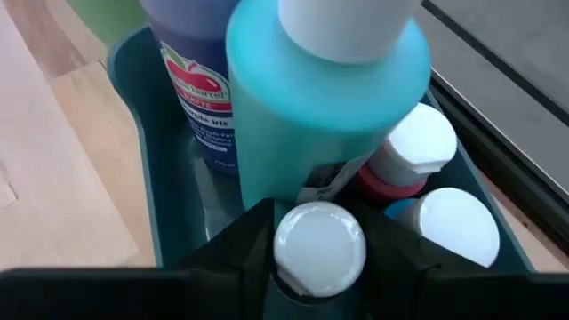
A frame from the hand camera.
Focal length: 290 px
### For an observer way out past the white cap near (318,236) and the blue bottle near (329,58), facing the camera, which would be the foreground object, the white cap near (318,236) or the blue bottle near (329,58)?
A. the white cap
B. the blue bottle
A. the white cap

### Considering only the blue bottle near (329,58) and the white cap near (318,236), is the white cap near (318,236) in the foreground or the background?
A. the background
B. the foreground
A. the background

